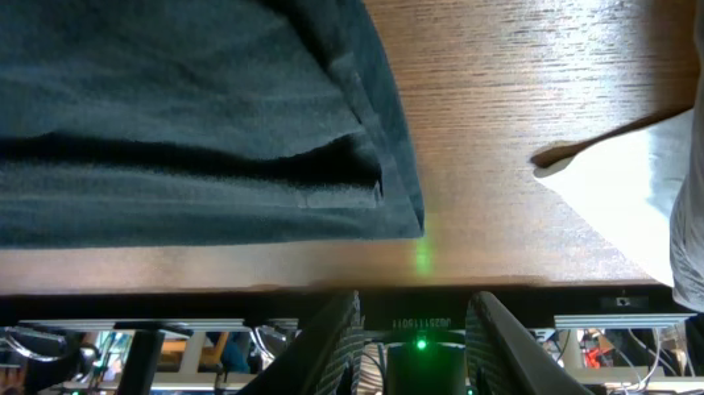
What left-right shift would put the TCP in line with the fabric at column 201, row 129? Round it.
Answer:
Left by 6 centimeters.
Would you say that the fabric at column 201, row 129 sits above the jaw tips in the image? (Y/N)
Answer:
Y.
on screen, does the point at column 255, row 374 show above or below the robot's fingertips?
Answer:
Below.
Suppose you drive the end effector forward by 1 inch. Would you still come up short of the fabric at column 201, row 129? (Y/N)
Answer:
Y.
